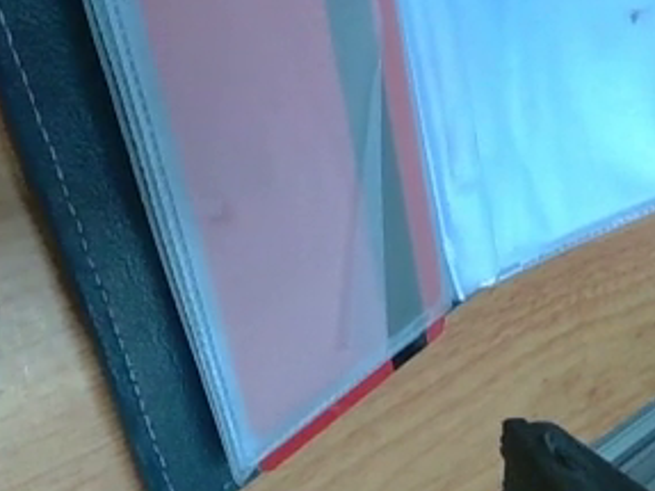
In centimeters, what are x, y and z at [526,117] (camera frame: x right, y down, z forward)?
(4.0, -2.6, 18.5)

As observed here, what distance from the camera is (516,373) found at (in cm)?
22.7

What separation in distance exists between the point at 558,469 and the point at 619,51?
12.5cm

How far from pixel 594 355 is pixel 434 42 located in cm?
11.8

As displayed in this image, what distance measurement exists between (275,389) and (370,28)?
2.54 inches

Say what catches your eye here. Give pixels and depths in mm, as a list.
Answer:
- open card holder (65, 186): 126 mm

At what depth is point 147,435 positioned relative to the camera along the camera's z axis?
14.5 centimetres

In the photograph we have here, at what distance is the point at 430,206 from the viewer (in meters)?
0.18

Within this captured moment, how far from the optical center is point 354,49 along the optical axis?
0.15 metres

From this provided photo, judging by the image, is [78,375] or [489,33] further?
[489,33]

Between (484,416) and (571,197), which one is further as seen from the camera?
(484,416)

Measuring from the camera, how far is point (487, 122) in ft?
0.59

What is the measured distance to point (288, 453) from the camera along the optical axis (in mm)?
164

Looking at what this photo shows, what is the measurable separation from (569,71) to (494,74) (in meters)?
0.02

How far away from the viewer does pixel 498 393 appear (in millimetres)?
223

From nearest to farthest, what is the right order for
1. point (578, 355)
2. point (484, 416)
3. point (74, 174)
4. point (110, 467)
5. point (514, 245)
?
1. point (74, 174)
2. point (110, 467)
3. point (514, 245)
4. point (484, 416)
5. point (578, 355)

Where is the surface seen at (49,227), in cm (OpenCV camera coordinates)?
(-4.1, -0.3, 12.9)

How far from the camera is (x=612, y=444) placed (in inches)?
10.81
